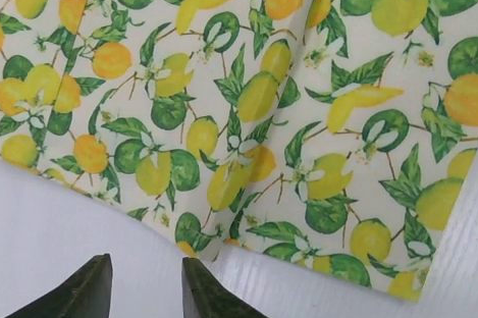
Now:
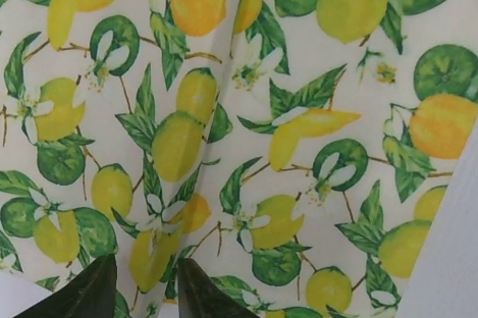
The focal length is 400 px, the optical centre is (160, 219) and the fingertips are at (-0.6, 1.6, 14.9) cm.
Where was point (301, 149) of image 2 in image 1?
[353, 116]
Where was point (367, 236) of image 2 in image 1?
[406, 192]
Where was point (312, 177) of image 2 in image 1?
[361, 140]
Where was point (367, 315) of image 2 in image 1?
[404, 265]
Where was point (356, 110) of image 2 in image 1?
[400, 87]
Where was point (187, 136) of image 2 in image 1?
[265, 87]
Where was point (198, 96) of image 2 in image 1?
[276, 59]
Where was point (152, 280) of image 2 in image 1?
[224, 203]
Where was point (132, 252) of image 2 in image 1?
[210, 182]
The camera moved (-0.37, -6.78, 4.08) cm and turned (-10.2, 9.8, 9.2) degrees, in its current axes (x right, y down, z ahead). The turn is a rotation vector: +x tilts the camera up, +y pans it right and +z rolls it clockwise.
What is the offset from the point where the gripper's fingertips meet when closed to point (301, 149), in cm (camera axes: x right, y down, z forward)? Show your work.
Match in image 1: (353, 116)
Lens distortion: small
Corrected for the turn = (353, 116) rotated by (10.2, -9.8, -9.2) degrees = (260, 20)
Shift in y = 20 − 149 = -129 px
Pixels from centre = 20 − 219 = -199 px
Depth = (focal length × move down − pixels from centre × move ahead) ÷ shift = (400 × (-6.78) − (-199) × 4.08) ÷ (-129) = (-2712 − (-811.92)) ÷ (-129) = -1900.08 ÷ (-129) = 14.7 cm
Right of the camera = (x − centre x) × depth ÷ focal length = (301 − 160) × 14.7 ÷ 400 = 5.2 cm
Down from the camera = (y − centre y) × depth ÷ focal length = (149 − 219) × 14.7 ÷ 400 = -2.6 cm
From the fingertips = (right, down, depth) − fingertips = (5.2, -2.6, 14.7) − (-0.6, 1.6, 14.9) = (5.8, -4.2, -0.2) cm
Is that point where the fingertips would close? no
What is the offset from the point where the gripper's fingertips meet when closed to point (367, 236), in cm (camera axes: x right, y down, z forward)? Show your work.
Match in image 1: (406, 192)
Lens distortion: small
Corrected for the turn = (406, 192) rotated by (10.2, -9.8, -9.2) degrees = (314, 92)
Shift in y = 92 − 236 = -144 px
Pixels from centre = 92 − 219 = -127 px
Depth = (focal length × move down − pixels from centre × move ahead) ÷ shift = (400 × (-6.78) − (-127) × 4.08) ÷ (-144) = (-2712 − (-518.16)) ÷ (-144) = -2193.84 ÷ (-144) = 15.2 cm
Right of the camera = (x − centre x) × depth ÷ focal length = (367 − 160) × 15.2 ÷ 400 = 7.9 cm
Down from the camera = (y − centre y) × depth ÷ focal length = (236 − 219) × 15.2 ÷ 400 = 0.6 cm
From the fingertips = (right, down, depth) − fingertips = (7.9, 0.6, 15.2) − (-0.6, 1.6, 14.9) = (8.5, -1.0, 0.3) cm
Is that point where the fingertips would close? no
